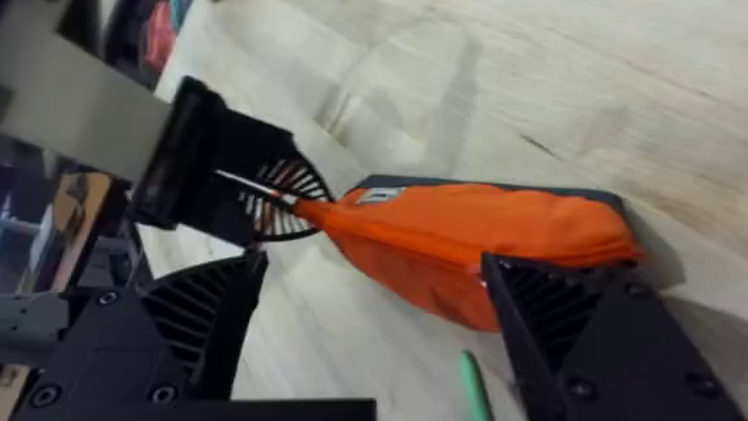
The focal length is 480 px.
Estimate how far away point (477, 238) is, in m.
0.240
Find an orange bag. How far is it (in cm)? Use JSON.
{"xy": [412, 238], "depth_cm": 26.0}
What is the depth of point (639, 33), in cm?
28.3
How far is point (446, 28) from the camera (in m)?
0.398
